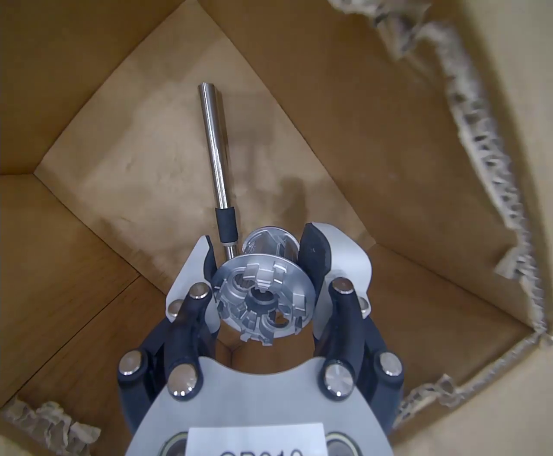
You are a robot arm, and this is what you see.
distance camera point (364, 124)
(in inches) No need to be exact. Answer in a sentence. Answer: The range from the camera to point (364, 124) is 4 inches.
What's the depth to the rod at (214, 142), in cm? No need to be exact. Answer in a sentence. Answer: The rod at (214, 142) has a depth from the camera of 18 centimetres.
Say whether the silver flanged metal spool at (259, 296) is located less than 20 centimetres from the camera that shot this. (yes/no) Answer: Yes.
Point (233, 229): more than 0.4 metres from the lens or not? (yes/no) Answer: No.
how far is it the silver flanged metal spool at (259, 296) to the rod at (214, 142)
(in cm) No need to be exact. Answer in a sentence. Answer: Taking depth into account, the silver flanged metal spool at (259, 296) and the rod at (214, 142) are 14 centimetres apart.
